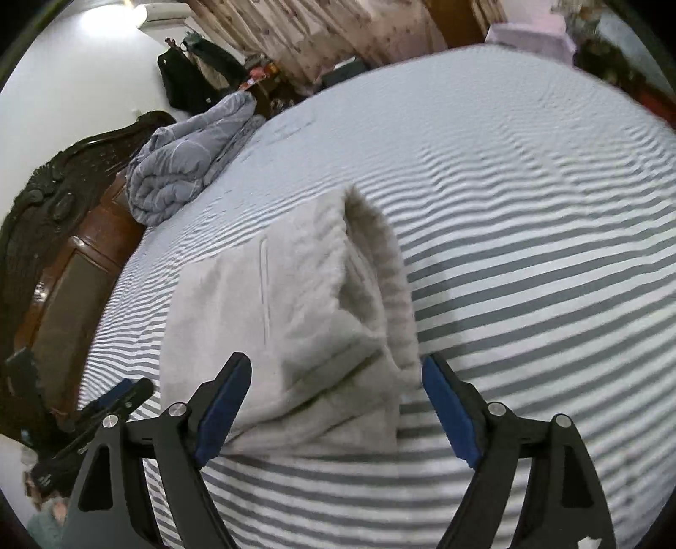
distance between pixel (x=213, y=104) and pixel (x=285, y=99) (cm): 127.8
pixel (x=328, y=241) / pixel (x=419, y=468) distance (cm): 14.9
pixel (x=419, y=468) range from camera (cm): 12.1
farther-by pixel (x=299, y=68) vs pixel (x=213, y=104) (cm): 65.5
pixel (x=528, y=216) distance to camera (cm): 17.5
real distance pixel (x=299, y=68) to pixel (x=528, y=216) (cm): 338.0
